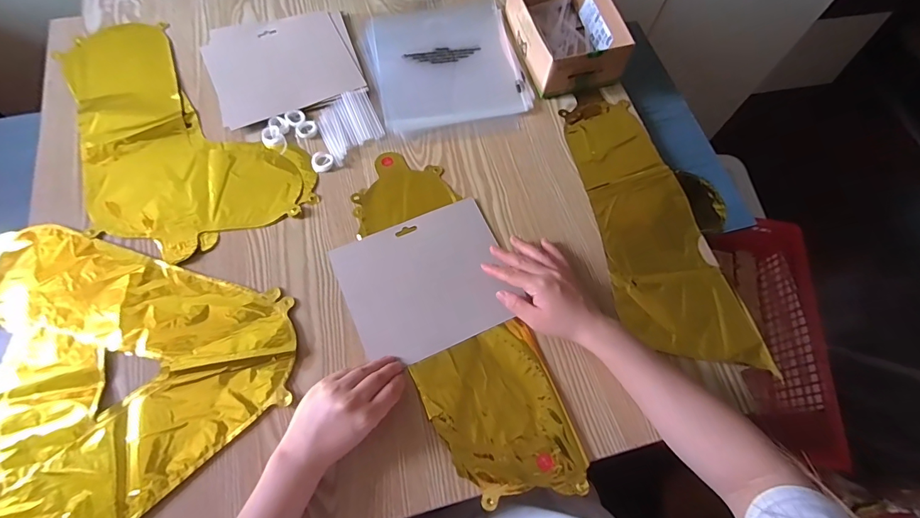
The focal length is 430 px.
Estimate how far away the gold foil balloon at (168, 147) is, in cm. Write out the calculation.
Edges: (81, 174), (317, 174)
Real span ~ 31.1 cm
Span in pixels = 317 - 81 = 236 px
Distance from the camera = focal length * real span / span in pixels = 430 * 31.1 / 236 = 56.7 cm
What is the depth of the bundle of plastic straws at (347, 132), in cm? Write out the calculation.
Edges: (323, 142), (374, 107)
Real span ~ 8.1 cm
Span in pixels = sqrt((374 - 323)**2 + (142 - 107)**2) = 62 px
Distance from the camera = focal length * real span / span in pixels = 430 * 8.1 / 62 = 56.2 cm
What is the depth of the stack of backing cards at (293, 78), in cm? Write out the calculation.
Edges: (212, 83), (348, 40)
Real span ~ 20.4 cm
Span in pixels = sqrt((348 - 212)**2 + (83 - 40)**2) = 143 px
Distance from the camera = focal length * real span / span in pixels = 430 * 20.4 / 143 = 61.3 cm
